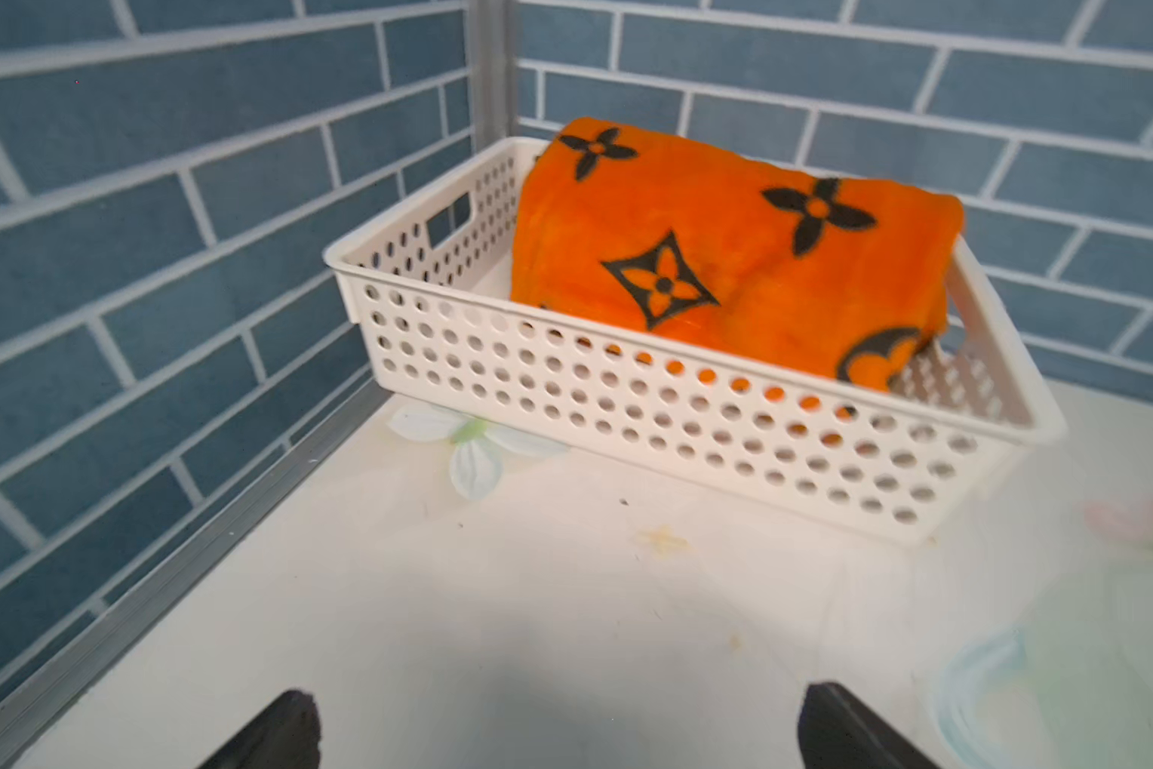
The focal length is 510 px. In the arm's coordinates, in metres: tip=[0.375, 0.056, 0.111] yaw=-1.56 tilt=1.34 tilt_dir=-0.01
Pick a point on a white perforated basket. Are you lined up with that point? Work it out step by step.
White perforated basket: pixel (866, 459)
Spot straight below the gripper: below the image
Error right in the image ~ 0.138 m
Error up in the image ~ 0.114 m
Image right, in the arm's axes = (cos(yaw), sin(yaw)) = (cos(-1.56), sin(-1.56)) = (0.011, -1.000)
Image up, in the arm's axes = (-sin(yaw), cos(yaw)) = (1.000, 0.011)
Move = error right * image right + error up * image up = 0.138 * (0.011, -1.000) + 0.114 * (1.000, 0.011) = (0.116, -0.137) m
Goal = tip + move = (0.375, 0.056) + (0.116, -0.137) = (0.491, -0.081) m
Distance to move = sqrt(0.116**2 + (-0.137)**2) = 0.180 m
Lined up (within 0.02 m)? 0.180 >= 0.02, so no
